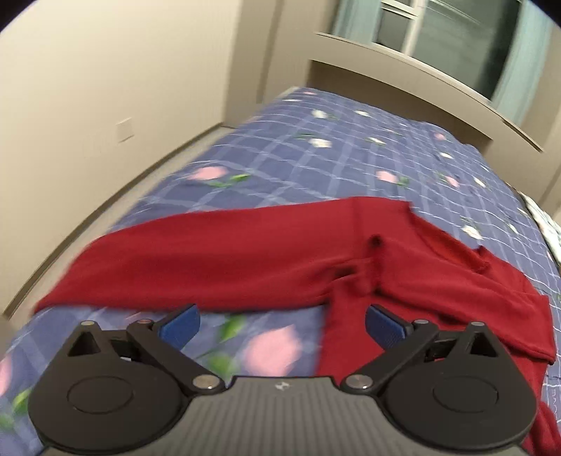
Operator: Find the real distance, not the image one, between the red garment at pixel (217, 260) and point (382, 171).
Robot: around 42.2cm
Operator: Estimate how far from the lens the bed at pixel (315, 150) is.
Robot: around 51.4cm
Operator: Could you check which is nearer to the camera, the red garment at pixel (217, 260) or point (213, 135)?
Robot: the red garment at pixel (217, 260)
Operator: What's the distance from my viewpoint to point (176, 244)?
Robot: around 25.2cm
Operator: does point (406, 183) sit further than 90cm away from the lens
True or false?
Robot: false
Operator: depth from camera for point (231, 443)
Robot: around 3.9cm
